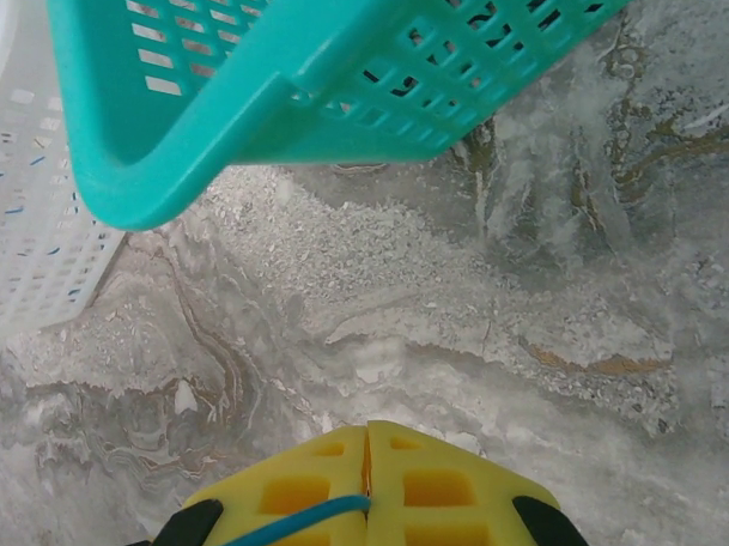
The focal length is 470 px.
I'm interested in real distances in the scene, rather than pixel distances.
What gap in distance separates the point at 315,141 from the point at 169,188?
0.132 feet

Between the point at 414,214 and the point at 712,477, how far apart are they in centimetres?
11.4

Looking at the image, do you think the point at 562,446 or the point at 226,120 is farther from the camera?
the point at 562,446

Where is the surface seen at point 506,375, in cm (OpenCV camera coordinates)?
(4.4, 3.2, 14.6)

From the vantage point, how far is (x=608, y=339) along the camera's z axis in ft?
0.425

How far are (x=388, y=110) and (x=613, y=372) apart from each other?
93 mm

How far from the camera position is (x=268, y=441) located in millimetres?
209

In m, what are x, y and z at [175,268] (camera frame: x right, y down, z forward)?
(-0.111, -0.002, 0.271)

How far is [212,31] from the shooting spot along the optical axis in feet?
0.474

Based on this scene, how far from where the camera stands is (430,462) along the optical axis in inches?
2.90

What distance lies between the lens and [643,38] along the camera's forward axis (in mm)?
131

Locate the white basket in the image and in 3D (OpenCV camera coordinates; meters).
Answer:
(24, 222), at (-0.173, -0.026, 0.234)

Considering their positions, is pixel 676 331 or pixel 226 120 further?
pixel 676 331

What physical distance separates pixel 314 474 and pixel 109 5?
13.0cm

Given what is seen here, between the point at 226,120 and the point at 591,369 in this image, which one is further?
the point at 591,369

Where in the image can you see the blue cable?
(281,527)

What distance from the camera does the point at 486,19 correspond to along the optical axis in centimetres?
10.2

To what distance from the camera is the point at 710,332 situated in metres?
0.116

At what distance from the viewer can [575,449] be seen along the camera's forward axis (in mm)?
132
